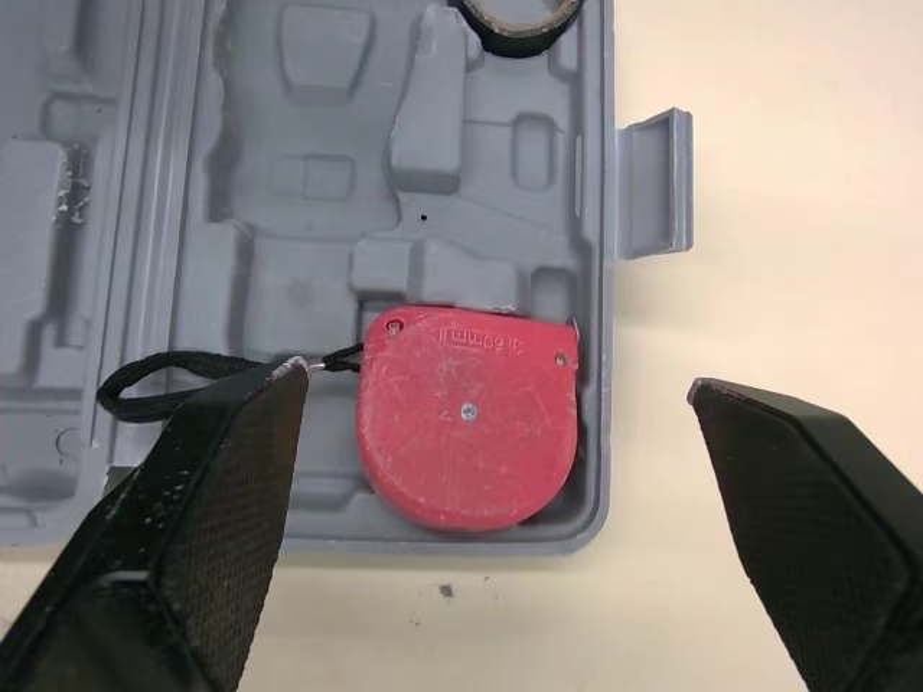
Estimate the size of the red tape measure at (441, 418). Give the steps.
Actual size ~ 5.8 cm
Edges: (358, 413), (578, 427)
Size in pixels = sqrt((578 - 358)**2 + (427 - 413)**2) = 220 px
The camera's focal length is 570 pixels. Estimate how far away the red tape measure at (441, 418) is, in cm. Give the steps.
Depth = focal length * actual size / size in pixels = 570 * 5.8 / 220 = 15.0 cm
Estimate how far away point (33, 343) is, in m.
0.144
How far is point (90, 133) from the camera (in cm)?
15.4
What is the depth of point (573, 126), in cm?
17.0
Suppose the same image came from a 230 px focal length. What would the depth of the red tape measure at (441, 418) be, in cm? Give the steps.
Depth = focal length * actual size / size in pixels = 230 * 5.8 / 220 = 6.1 cm
